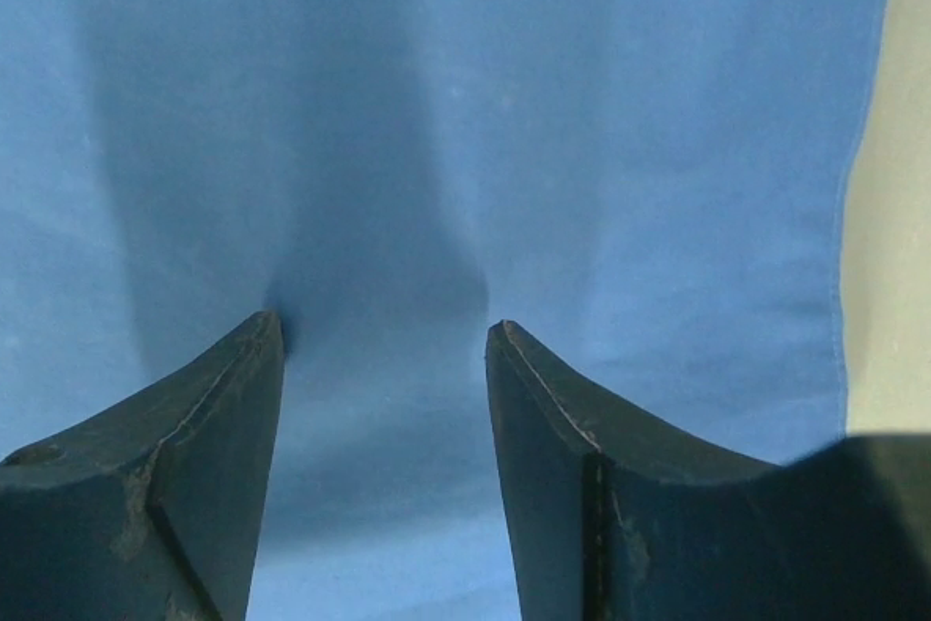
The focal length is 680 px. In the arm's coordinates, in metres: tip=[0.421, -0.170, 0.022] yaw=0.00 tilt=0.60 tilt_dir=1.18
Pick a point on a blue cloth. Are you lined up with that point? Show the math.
Blue cloth: at (415, 102)
Spot straight below the gripper: (376, 324)
Gap right in the picture ≈ 0.008 m
Gap up in the picture ≈ 0.050 m
Picture right, in the arm's axes = (cos(yaw), sin(yaw)) = (cos(0.00), sin(0.00)) = (1.000, 0.000)
Picture up, in the arm's axes = (-sin(yaw), cos(yaw)) = (0.000, 1.000)
Move = gap right × picture right + gap up × picture up = 0.008 × (1.000, 0.000) + 0.050 × (0.000, 1.000) = (0.008, 0.050) m
Target = tip + move = (0.421, -0.170) + (0.008, 0.050) = (0.429, -0.120) m
Length of the move = √(0.008² + 0.050²) = 0.051 m
Lined up (within 0.02 m)? 0.051 ≥ 0.02, so no
